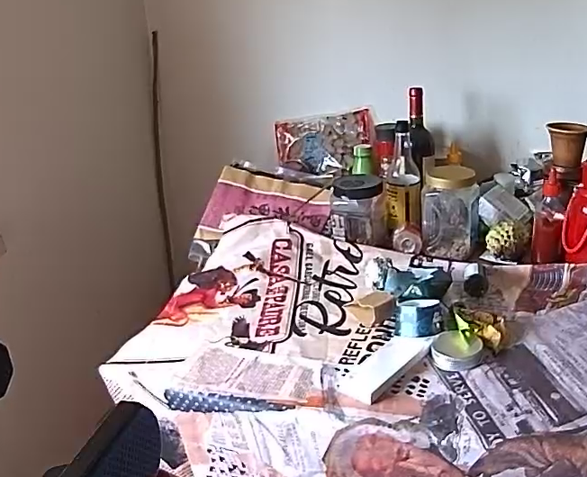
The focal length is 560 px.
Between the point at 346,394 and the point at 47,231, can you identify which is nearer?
the point at 346,394

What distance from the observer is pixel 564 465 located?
527mm

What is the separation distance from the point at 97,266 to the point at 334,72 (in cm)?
75.5

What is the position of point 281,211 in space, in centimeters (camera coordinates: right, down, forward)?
(-2.5, -5.3, 111.8)

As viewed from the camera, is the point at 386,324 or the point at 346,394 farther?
the point at 386,324

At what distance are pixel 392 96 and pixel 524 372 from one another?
30.45 inches

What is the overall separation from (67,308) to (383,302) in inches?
33.09

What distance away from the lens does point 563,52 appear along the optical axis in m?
1.039

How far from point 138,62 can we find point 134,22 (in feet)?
0.370

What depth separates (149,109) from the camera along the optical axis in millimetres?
1498

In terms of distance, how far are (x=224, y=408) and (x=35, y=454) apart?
2.414ft

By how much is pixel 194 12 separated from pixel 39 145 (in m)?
0.528

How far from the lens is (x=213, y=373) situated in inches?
29.88

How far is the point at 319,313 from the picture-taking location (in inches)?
34.20

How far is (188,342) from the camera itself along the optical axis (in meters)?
0.840

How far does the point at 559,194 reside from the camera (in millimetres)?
888

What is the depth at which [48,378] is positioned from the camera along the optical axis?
119.8 centimetres

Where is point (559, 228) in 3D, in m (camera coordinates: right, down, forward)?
(0.464, -0.020, 0.896)

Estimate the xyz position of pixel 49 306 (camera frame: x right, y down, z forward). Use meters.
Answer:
(-0.578, 0.152, 1.214)

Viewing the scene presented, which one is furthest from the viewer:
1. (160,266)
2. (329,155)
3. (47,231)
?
(160,266)

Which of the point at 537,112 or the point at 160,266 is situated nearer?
the point at 537,112

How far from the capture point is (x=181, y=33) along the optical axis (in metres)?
1.400

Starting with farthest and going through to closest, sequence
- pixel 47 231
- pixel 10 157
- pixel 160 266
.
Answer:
pixel 160 266
pixel 47 231
pixel 10 157
